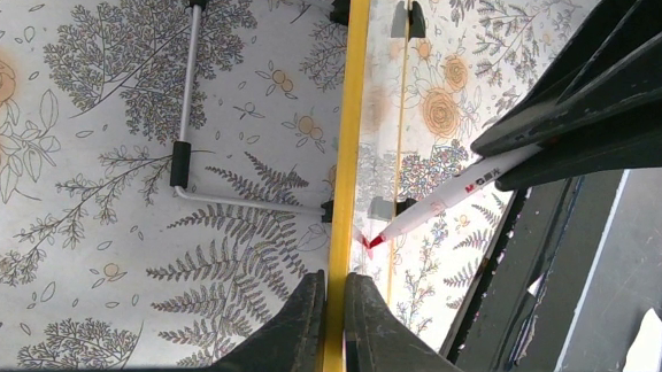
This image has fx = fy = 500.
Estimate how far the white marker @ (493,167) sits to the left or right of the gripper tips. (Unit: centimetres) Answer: 5.8 cm to the right
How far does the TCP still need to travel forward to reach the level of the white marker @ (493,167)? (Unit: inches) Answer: 2.3 in
